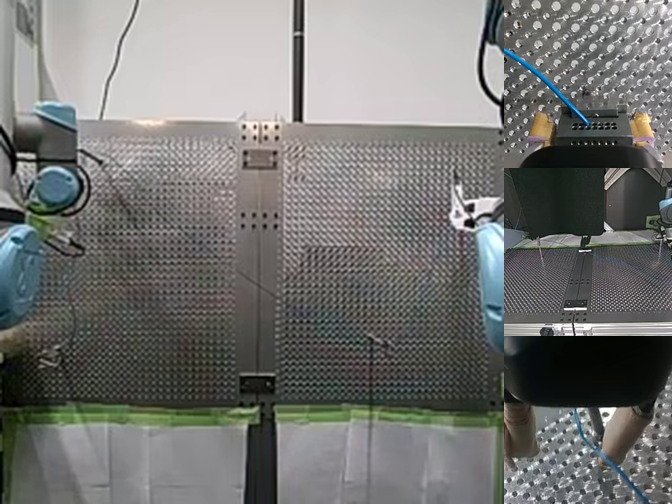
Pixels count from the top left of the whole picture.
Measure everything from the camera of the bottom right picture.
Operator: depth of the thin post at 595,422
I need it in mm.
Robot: 275 mm.
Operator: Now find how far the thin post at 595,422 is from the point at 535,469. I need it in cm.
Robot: 8.1 cm.
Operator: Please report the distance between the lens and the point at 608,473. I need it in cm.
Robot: 25.5 cm.
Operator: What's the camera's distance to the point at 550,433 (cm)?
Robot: 30.7 cm.
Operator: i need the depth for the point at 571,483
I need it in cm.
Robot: 25.6 cm.
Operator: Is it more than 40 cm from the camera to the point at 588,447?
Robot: No.
